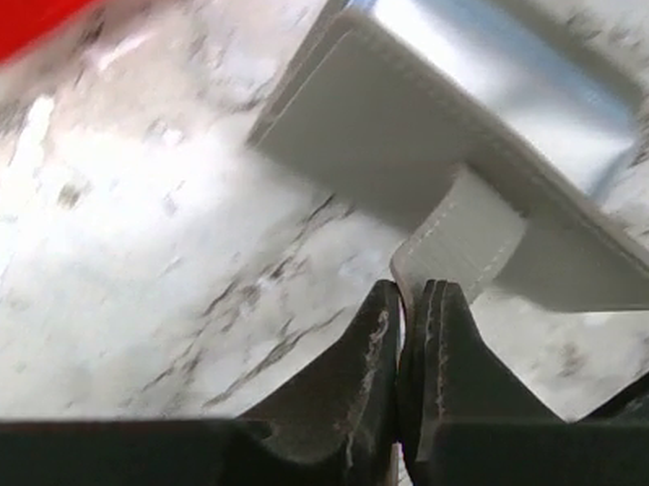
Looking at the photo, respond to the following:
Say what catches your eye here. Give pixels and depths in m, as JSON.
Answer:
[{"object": "card holder", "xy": [457, 143], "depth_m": 0.151}]

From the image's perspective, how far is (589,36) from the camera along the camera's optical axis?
222 millimetres

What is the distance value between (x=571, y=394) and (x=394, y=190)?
0.357ft

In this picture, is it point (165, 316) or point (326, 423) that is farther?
point (165, 316)

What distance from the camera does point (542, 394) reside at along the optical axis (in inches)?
9.35

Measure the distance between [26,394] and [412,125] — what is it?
131 millimetres

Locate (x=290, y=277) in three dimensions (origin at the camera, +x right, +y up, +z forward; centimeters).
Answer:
(-0.9, -1.0, 21.7)

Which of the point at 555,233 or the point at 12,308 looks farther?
the point at 12,308

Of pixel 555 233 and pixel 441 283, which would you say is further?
pixel 555 233

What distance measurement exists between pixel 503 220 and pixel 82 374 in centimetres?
12.8

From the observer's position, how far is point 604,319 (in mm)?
238

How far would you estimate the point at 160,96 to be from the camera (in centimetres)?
20.4

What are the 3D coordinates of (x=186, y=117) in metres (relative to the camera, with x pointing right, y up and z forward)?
(-0.038, 0.035, 0.206)

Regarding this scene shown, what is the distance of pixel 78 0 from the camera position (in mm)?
166

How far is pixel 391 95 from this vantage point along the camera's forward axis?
0.488ft

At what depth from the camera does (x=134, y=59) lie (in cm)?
20.2

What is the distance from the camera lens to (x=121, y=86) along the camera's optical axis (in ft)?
0.665

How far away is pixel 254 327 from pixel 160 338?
26 millimetres
